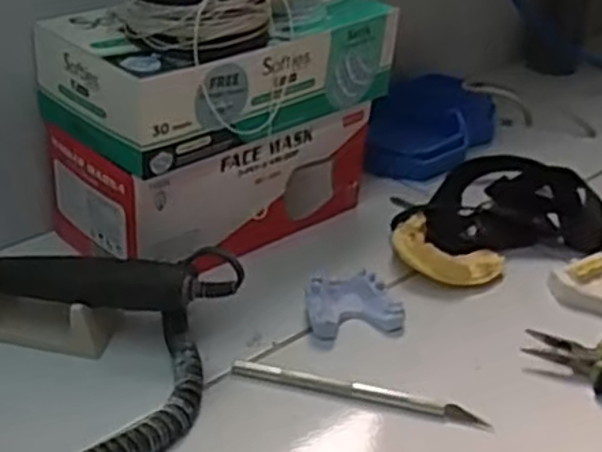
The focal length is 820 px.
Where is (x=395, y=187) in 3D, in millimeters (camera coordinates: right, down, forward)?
(71, -29, 639)

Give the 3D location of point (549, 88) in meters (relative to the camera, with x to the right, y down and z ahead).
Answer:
(0.254, -0.141, 0.885)

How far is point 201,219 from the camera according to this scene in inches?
19.78

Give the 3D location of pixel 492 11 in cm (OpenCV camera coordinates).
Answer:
(19.5, -22.0, 88.2)

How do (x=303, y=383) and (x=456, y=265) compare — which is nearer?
(x=303, y=383)

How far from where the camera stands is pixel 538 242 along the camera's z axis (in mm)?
602

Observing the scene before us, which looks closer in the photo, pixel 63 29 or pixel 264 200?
pixel 63 29

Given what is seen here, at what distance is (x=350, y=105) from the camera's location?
21.68 inches

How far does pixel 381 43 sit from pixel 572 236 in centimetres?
19.0

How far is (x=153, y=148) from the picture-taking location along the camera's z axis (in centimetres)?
44.6

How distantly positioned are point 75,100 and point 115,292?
0.11 meters

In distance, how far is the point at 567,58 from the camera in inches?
34.12

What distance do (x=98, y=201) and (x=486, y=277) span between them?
0.822 feet

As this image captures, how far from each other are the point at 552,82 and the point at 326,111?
1.397ft

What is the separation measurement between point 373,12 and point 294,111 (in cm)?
8.3

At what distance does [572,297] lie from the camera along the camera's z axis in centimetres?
52.8

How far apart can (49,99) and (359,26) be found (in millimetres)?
196

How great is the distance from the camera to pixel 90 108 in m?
0.46

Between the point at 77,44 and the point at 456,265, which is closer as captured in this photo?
the point at 77,44

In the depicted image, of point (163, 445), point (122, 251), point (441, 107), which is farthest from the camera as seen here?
point (441, 107)

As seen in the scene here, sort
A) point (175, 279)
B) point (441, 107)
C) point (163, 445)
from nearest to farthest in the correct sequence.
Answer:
1. point (163, 445)
2. point (175, 279)
3. point (441, 107)

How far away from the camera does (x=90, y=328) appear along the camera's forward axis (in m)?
0.45

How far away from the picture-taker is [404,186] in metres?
0.64
